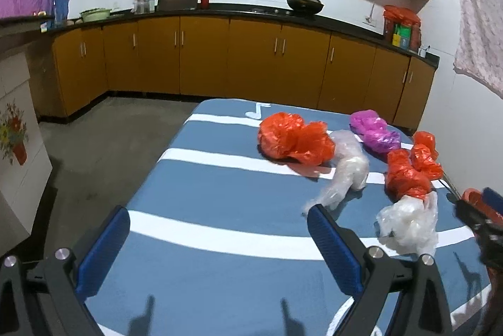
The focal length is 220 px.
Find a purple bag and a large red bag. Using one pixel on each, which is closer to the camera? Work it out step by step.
Purple bag: at (374, 131), depth ≈ 33.1 cm
Large red bag: at (295, 139), depth ≈ 28.0 cm
Compare the depths: 28.0 < 33.1
Closer: large red bag
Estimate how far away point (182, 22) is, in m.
1.410
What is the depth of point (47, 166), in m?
0.717
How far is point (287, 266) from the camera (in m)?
0.172
